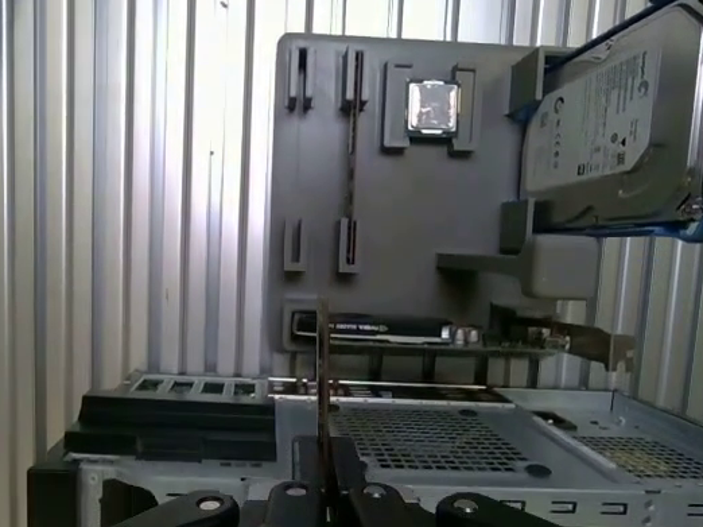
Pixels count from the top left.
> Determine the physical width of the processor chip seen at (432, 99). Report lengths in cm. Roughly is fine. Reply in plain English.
The processor chip seen at (432, 99) measures 3 centimeters across.
